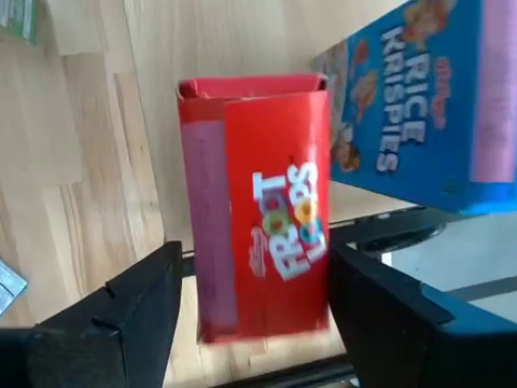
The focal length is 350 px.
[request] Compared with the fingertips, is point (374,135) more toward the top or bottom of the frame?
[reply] Top
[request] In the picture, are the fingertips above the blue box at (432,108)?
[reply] No
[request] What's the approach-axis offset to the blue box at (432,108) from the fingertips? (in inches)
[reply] 0.9 inches
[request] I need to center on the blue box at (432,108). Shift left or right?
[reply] Right
